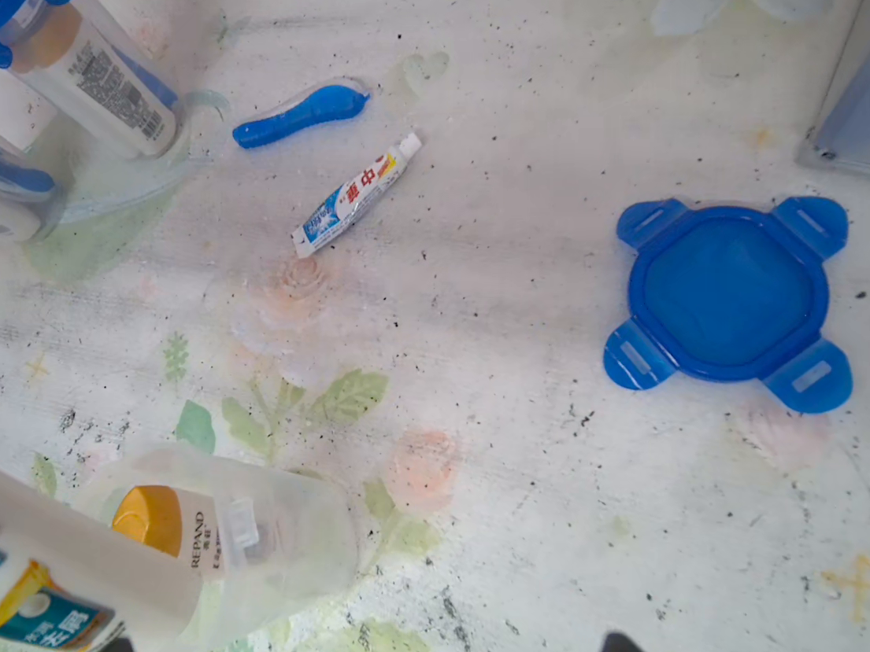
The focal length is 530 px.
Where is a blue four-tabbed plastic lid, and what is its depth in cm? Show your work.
Pixel: (726, 278)
Edge pixels: (728, 207), (728, 381)
Span in the image = 381 − 207 = 174 px
Real span ≈ 8.5 cm
Distance from the camera = focal length × real span ÷ span in the image = 530 × 8.5 ÷ 174 = 25.9 cm
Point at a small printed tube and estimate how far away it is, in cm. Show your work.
Pixel: (348, 203)
Edge pixels: (297, 253), (417, 135)
Span in the image = √((417 − 297)² + (253 − 135)²) = 168 px
Real span ≈ 10.8 cm
Distance from the camera = focal length × real span ÷ span in the image = 530 × 10.8 ÷ 168 = 34.1 cm
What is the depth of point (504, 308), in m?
0.314
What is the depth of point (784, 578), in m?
0.240
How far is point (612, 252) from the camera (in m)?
0.300
